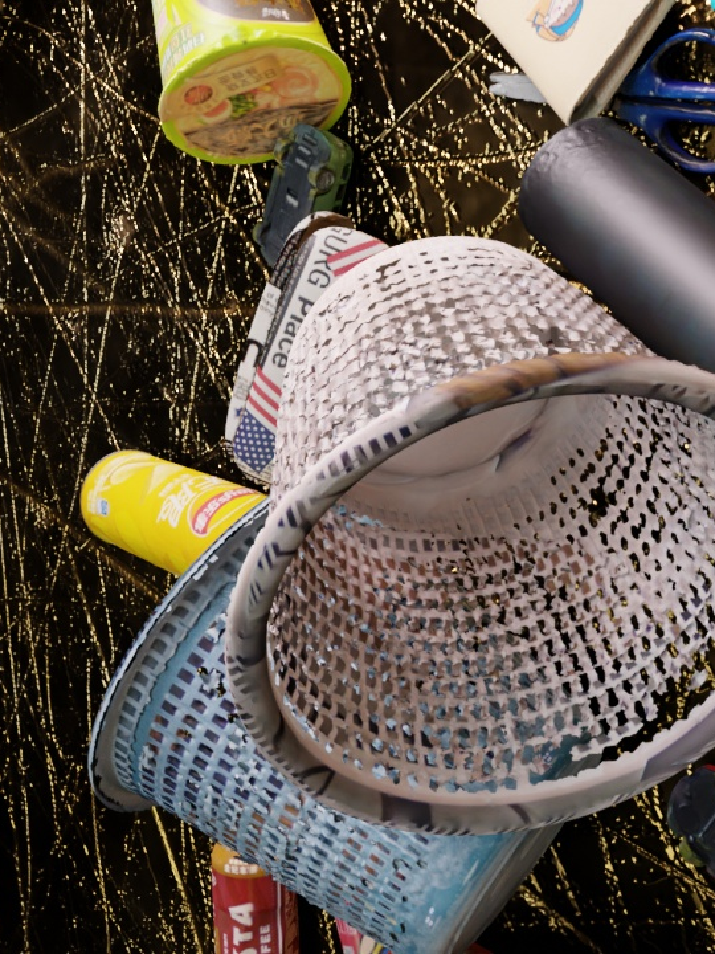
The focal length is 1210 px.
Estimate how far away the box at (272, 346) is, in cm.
71.4
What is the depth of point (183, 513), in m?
0.747
